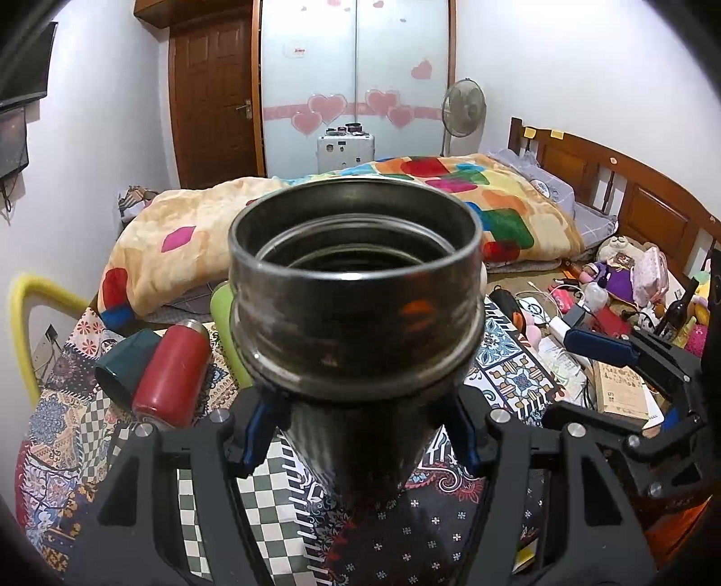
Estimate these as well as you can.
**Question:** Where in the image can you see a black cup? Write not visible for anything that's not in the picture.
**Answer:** (356, 289)

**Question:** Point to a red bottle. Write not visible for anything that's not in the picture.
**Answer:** (174, 374)

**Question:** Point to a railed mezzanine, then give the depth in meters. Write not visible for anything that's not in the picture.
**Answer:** not visible

